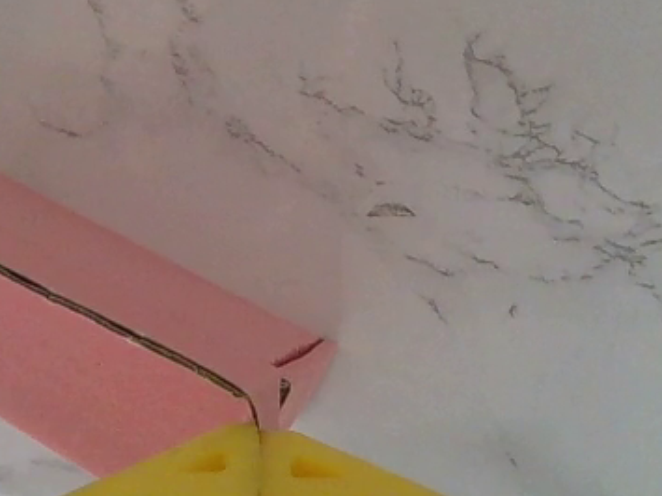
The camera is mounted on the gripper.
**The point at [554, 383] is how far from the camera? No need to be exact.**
From the look of it, the point at [554, 383] is 24 cm from the camera.

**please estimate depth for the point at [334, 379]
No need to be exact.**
Looking through the camera, the point at [334, 379] is about 24 cm away.

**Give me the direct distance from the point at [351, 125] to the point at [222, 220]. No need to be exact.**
The distance separating the point at [351, 125] and the point at [222, 220] is roughly 5 cm.

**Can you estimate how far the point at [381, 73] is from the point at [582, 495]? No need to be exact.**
A string stretched from the point at [582, 495] to the point at [381, 73] would measure 15 cm.

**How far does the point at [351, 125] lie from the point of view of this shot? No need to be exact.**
Looking through the camera, the point at [351, 125] is about 24 cm away.

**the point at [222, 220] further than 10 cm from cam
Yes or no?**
yes

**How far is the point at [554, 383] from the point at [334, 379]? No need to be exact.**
Taking depth into account, the point at [554, 383] and the point at [334, 379] are 7 cm apart.

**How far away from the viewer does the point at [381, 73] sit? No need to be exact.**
The distance from the camera to the point at [381, 73] is 24 cm.

